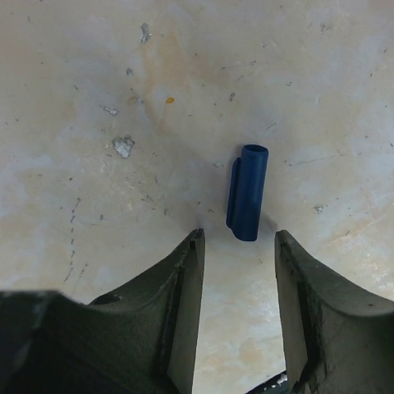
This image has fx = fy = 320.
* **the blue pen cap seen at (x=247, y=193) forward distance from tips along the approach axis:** 0.7cm
